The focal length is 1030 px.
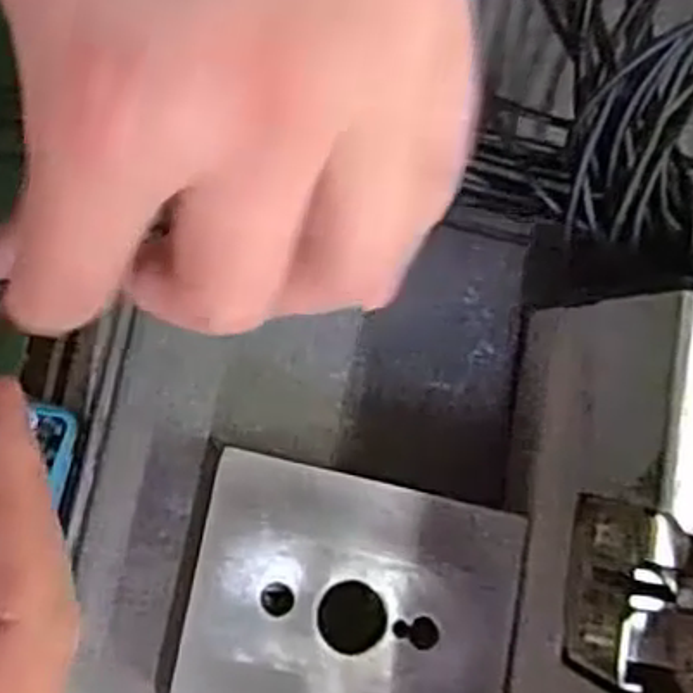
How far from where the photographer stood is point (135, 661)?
275 mm

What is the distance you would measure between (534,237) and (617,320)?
5.4 cm

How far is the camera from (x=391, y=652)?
26.8 centimetres

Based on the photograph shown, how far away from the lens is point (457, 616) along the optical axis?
0.272m

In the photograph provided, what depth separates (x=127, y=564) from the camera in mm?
275

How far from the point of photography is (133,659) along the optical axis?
0.275 metres

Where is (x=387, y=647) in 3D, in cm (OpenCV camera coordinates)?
(0.9, 7.2, 26.8)

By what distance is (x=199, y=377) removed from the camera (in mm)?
280

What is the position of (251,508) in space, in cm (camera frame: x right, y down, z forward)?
(-2.4, 3.9, 25.9)

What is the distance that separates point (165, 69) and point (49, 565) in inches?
3.34

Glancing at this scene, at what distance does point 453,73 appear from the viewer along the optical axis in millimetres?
170

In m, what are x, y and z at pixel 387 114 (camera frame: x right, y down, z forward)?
(0.007, -0.038, 0.167)

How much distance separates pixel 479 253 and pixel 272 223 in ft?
0.469

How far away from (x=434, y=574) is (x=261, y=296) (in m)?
0.117

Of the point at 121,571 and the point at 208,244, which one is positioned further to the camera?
the point at 121,571

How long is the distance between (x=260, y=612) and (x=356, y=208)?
4.69 inches

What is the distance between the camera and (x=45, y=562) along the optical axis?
172mm

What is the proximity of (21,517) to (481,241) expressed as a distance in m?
0.168

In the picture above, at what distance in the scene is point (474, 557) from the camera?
272 millimetres

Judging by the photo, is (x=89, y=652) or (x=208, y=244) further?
(x=89, y=652)
